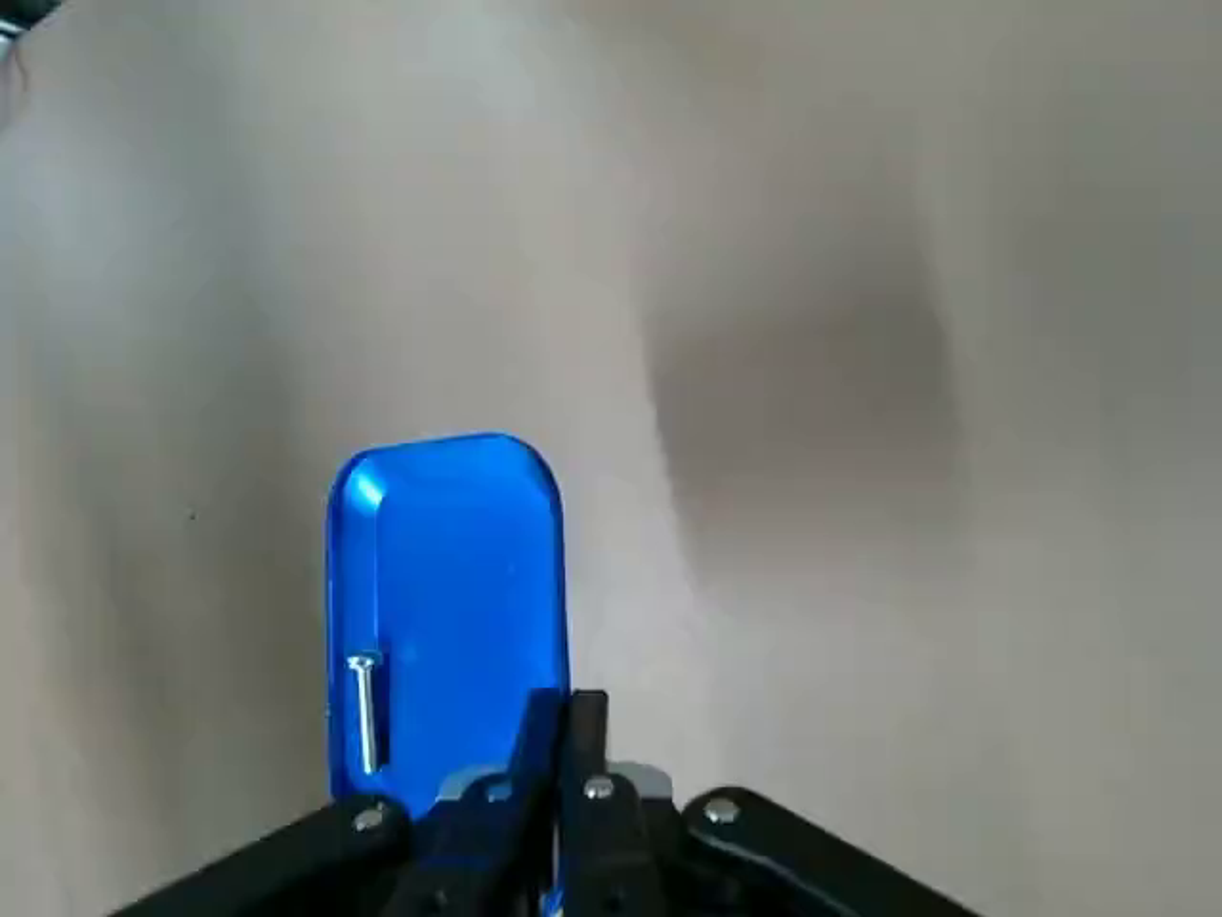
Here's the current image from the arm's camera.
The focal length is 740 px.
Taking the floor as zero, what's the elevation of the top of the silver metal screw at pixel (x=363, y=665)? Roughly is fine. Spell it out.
fourteen centimetres

